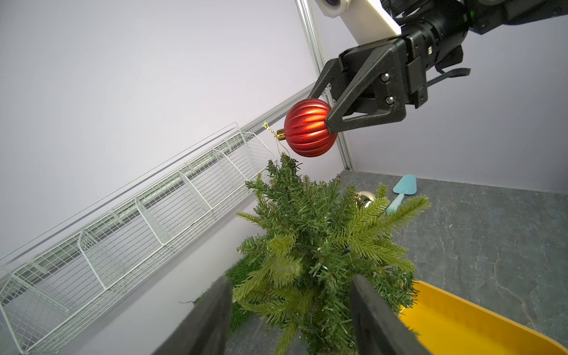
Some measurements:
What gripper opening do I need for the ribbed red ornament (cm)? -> 4.0
